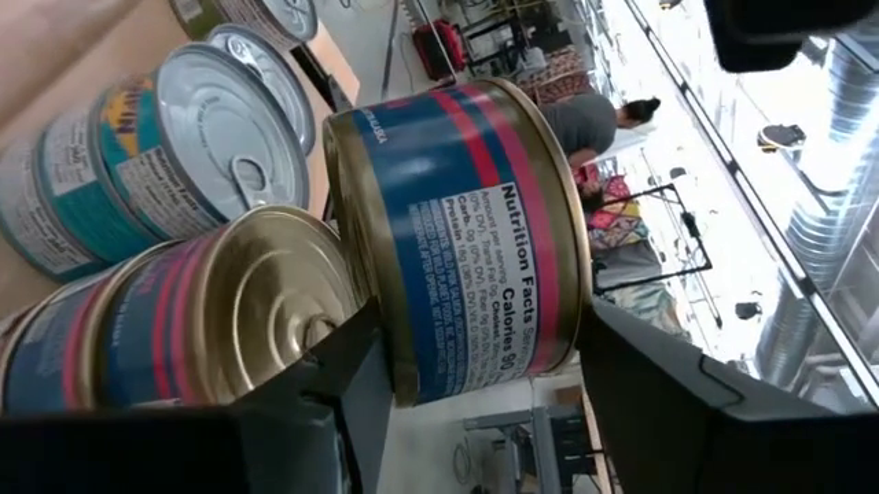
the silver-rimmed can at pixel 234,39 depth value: 9.9 inches
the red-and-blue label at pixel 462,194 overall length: 2.7 inches
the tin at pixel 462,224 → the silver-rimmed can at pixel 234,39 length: 9.2 inches
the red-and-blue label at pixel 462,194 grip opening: 1.2 inches
